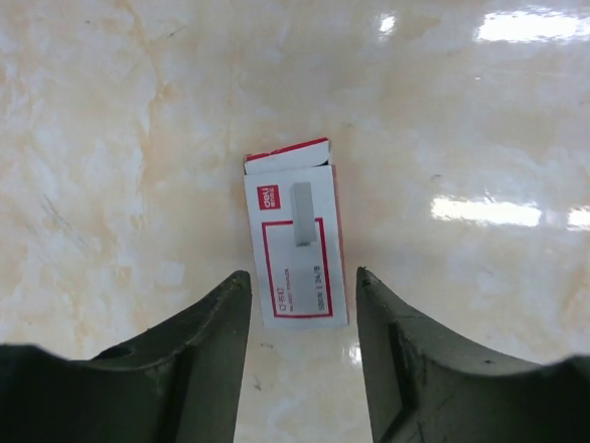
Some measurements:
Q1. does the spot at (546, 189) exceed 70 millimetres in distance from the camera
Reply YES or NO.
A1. YES

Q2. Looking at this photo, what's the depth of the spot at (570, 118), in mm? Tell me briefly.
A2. Around 150 millimetres.

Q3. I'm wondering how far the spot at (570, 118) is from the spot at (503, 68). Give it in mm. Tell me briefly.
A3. Looks like 32 millimetres.

